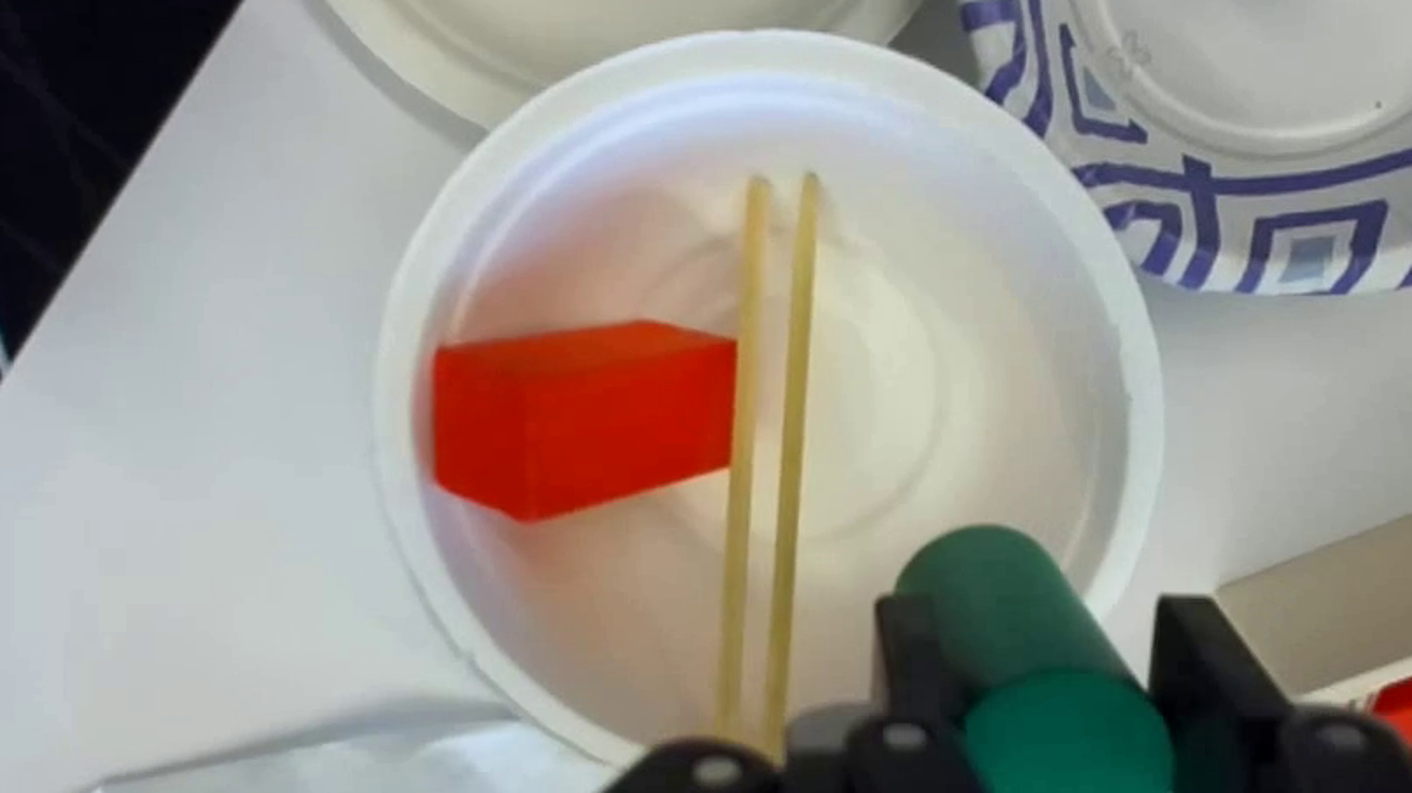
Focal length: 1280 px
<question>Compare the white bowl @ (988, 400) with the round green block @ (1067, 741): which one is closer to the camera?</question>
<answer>The round green block.</answer>
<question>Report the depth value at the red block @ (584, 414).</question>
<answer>248 mm.</answer>
